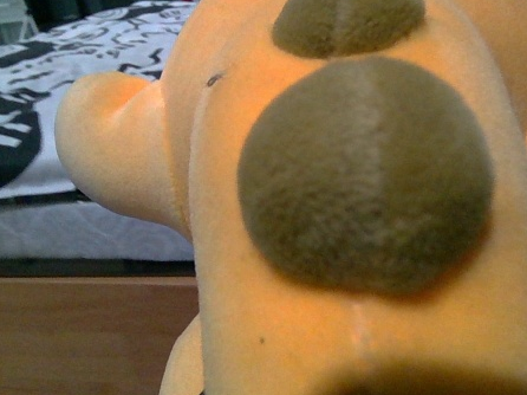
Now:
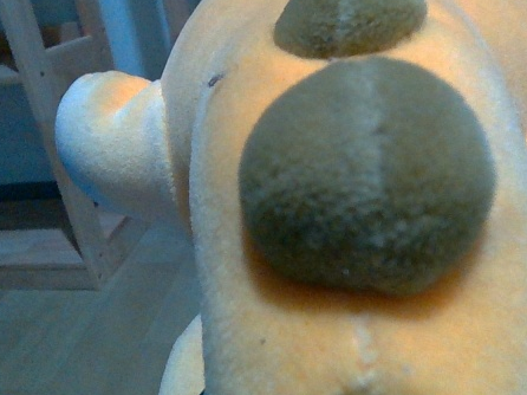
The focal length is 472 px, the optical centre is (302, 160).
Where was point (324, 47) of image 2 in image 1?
moved
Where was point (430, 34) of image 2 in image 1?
moved
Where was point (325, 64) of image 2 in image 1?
moved
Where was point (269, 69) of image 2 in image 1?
moved
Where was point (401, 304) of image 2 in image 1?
on the gripper
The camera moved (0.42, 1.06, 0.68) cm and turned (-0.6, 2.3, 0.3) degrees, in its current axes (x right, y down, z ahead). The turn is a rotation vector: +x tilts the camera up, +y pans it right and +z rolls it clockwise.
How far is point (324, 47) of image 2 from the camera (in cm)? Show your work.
Same point in image 1: it moved, so can't triangulate
Estimated depth ≈ 6.0 cm
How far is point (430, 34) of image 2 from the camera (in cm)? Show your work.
Same point in image 1: it moved, so can't triangulate
Estimated depth ≈ 6.5 cm
